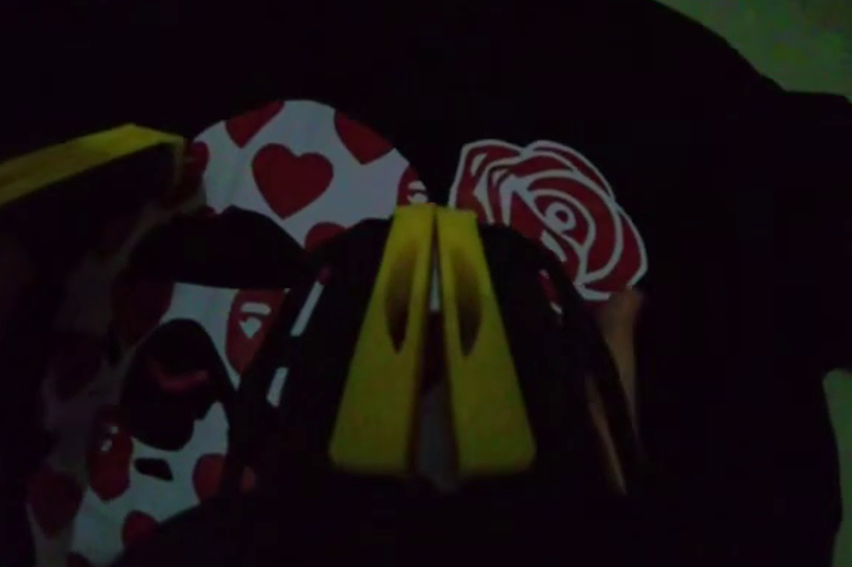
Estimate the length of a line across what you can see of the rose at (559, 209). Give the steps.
Physical size ≈ 13.5 cm
Edges: (468, 144), (646, 271)
Size in the image = √((646 - 468)² + (271 - 144)²) = 219 px
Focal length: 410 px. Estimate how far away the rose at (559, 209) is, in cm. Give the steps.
Distance from the camera = focal length × physical size / size in the image = 410 × 13.5 / 219 = 25.3 cm
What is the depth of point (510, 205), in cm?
24.4
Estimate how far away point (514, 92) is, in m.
0.280
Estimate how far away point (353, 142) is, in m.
0.258
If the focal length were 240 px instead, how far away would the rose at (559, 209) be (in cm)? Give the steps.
Distance from the camera = focal length × physical size / size in the image = 240 × 13.5 / 219 = 14.8 cm
